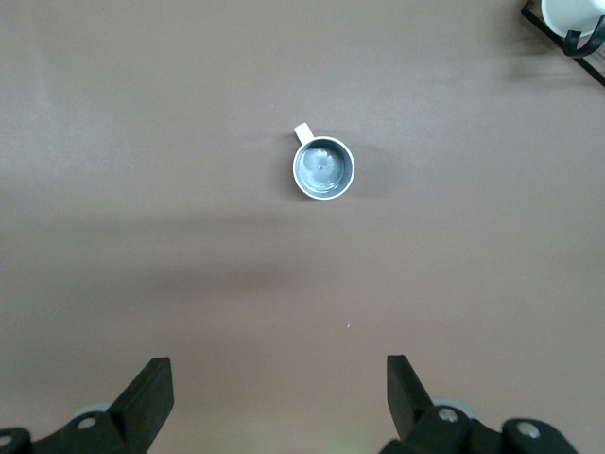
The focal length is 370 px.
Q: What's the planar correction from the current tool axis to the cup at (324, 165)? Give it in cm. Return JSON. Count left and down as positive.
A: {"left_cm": -4.5, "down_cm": -11.0}
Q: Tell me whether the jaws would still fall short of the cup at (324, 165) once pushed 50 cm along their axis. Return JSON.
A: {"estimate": false}
